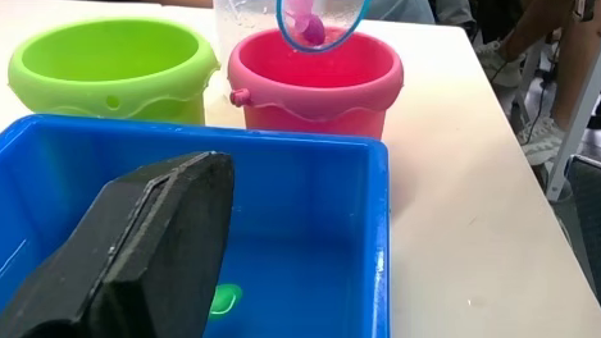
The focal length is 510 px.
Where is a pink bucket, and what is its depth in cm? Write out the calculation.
Location: (341, 90)
Edge pixels: (229, 75), (400, 87)
Apparent size = sqrt((400 - 229)^2 + (87 - 75)^2) = 171 px
Real size ≈ 10.4 cm
Distance from the camera = focal length * real size / apparent size = 510 * 10.4 / 171 = 31.0 cm
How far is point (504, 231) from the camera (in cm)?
34.3
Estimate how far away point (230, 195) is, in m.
0.10
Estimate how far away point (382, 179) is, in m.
0.24
